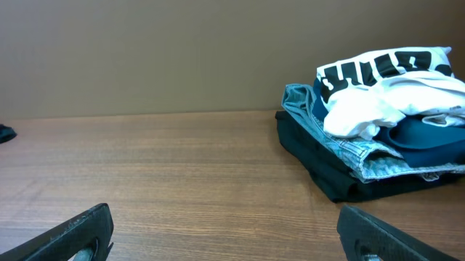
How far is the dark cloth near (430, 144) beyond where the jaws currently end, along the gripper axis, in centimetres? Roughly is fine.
17cm
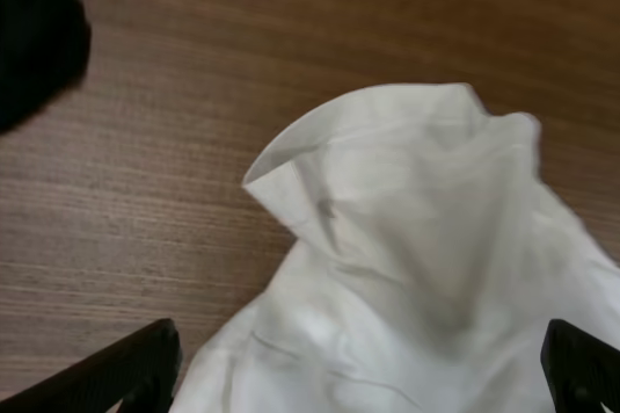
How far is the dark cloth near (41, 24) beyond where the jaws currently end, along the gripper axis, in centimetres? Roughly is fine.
10cm
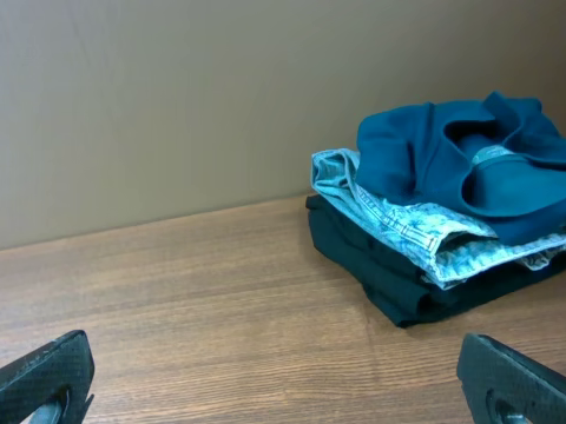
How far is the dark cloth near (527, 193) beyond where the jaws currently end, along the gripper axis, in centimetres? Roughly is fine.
22cm
